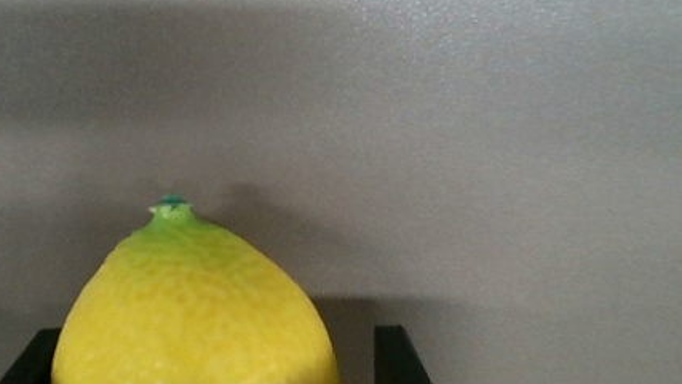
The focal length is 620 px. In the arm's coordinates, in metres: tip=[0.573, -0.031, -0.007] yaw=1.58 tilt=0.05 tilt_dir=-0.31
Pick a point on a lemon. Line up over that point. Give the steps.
Lemon: at (195, 367)
Where the gripper would land: (223, 344)
Error right in the picture ≈ -0.001 m
Error up in the picture ≈ 0.024 m (measured parallel to the ground, though from here the point appears below the landing spot)
Picture right, in the arm's axes = (cos(yaw), sin(yaw)) = (cos(1.58), sin(1.58)) = (-0.009, 1.000)
Picture up, in the arm's axes = (-sin(yaw), cos(yaw)) = (-1.000, -0.009)
Move = error right × picture right + error up × picture up = -0.001 × (-0.009, 1.000) + 0.024 × (-1.000, -0.009) = (-0.024, -0.001) m
New position = tip + move = (0.573, -0.031) + (-0.024, -0.001) = (0.549, -0.032) m
Distance to move = √((-0.024)² + (-0.001)²) = 0.024 m
Lined up already (within 0.02 m)? 0.024 ≥ 0.02, so no
